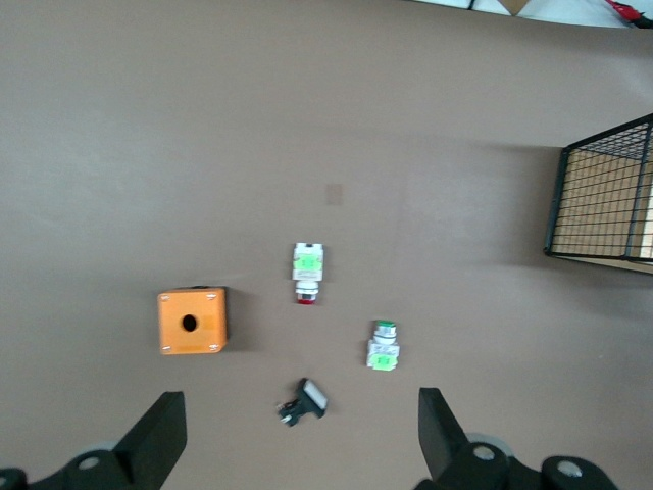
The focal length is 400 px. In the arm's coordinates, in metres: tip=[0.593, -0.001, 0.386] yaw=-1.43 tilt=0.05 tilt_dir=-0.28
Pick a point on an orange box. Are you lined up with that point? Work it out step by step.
Orange box: pixel (194, 311)
Where the gripper would land: (316, 285)
Error right in the picture ~ -0.152 m
Error up in the picture ~ -0.025 m
Picture right, in the arm's axes = (cos(yaw), sin(yaw)) = (cos(-1.43), sin(-1.43)) = (0.140, -0.990)
Picture up, in the arm's axes = (-sin(yaw), cos(yaw)) = (0.990, 0.140)
Move = error right * picture right + error up * picture up = -0.152 * (0.140, -0.990) + (-0.025) * (0.990, 0.140) = (-0.046, 0.147) m
Target = tip + move = (0.593, -0.001) + (-0.046, 0.147) = (0.547, 0.146) m
Distance to move = sqrt((-0.046)**2 + 0.147**2) = 0.154 m
Lined up (within 0.02 m)? 0.154 >= 0.02, so no
